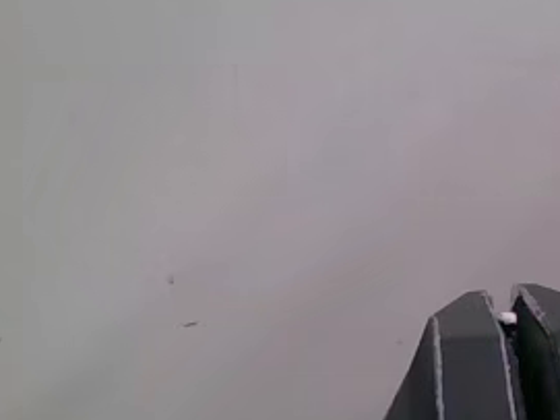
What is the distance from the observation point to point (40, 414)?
0.14m

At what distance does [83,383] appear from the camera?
0.468ft

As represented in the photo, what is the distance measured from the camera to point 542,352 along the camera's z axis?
7.1cm

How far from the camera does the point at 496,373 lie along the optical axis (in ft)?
0.23

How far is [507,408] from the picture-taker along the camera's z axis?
0.07m
